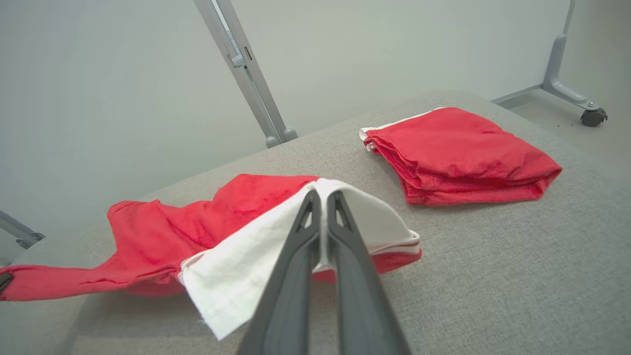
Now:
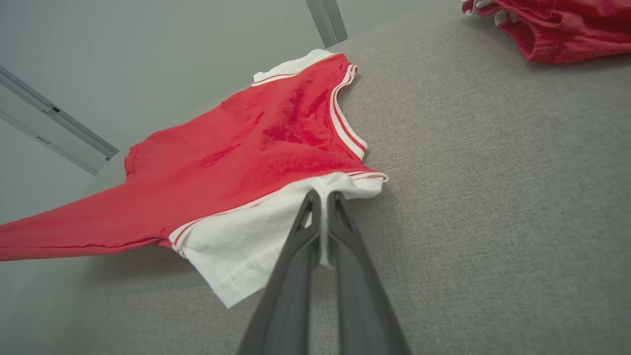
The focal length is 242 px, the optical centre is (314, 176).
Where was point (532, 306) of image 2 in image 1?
out of view
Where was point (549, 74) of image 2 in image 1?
[423, 213]
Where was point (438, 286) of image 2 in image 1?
out of view
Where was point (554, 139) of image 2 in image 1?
[425, 279]
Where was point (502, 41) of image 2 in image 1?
[391, 176]
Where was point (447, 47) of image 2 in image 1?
[352, 176]
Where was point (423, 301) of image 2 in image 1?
out of view
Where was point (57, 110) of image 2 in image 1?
out of view
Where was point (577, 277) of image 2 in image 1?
out of view
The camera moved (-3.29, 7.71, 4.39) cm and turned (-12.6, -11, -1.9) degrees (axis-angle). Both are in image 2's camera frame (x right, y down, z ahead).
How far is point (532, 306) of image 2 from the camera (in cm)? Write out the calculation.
Match in image 1: out of view, so can't triangulate
Estimated depth ≈ 13.2 cm
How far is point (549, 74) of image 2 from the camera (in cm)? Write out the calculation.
Match in image 1: (423, 213)
Lens distortion: too large to triangulate
Estimated depth ≈ 19.5 cm
